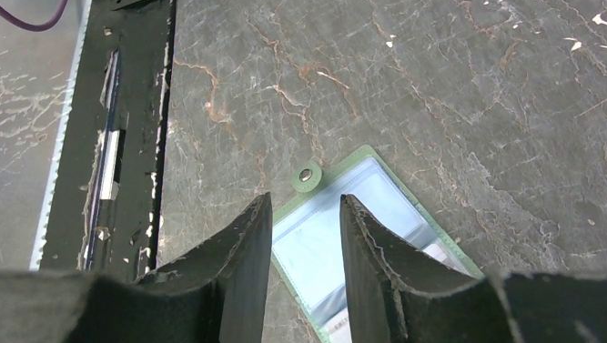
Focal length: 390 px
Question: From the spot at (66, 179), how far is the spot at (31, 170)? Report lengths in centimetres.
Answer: 5.4 centimetres

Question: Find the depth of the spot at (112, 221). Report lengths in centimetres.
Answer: 34.2 centimetres

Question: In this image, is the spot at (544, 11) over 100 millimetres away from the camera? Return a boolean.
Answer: true

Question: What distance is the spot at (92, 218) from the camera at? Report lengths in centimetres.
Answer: 34.7 centimetres

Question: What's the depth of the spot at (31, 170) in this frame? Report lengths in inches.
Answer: 15.6 inches

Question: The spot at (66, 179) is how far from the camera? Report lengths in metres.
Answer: 0.374 metres

